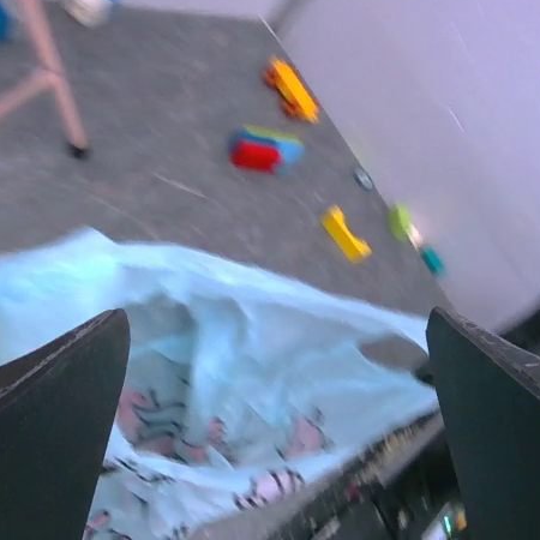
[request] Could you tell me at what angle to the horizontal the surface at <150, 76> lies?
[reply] 0°
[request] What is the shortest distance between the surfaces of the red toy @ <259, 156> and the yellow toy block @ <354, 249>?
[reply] 0.100 meters
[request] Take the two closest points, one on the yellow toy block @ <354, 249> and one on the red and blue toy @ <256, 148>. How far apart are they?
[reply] 0.088 meters
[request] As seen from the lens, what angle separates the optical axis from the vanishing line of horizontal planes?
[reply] 47°
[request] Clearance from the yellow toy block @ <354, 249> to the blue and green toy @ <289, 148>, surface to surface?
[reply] 0.088 meters
